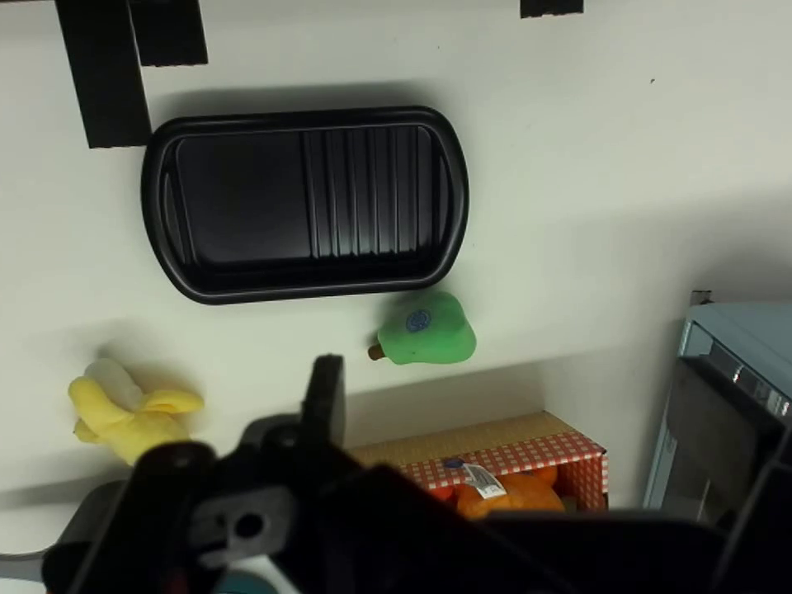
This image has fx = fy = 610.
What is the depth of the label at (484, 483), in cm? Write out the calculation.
Actual size ≈ 3.9 cm
Edge pixels: (463, 465), (498, 496)
Size in the image = √((498 - 463)² + (496 - 465)²) = 47 px
Depth = focal length × actual size / size in the image = 610 × 3.9 / 47 = 50.6 cm
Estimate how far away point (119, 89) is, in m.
0.454
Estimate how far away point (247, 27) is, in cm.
44.6
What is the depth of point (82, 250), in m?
0.503
